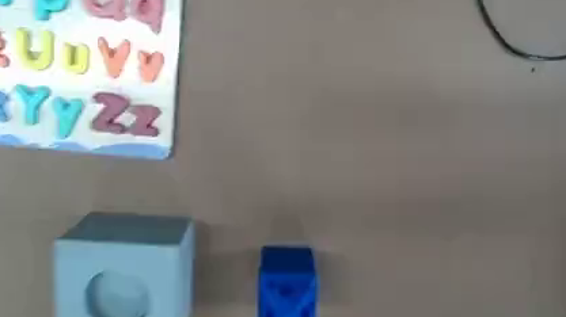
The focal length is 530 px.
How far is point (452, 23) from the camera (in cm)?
43.9
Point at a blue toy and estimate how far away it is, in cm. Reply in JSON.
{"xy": [288, 287], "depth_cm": 40.3}
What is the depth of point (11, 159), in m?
0.445
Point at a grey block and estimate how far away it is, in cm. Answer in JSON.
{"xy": [124, 285], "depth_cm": 40.0}
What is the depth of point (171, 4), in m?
0.422
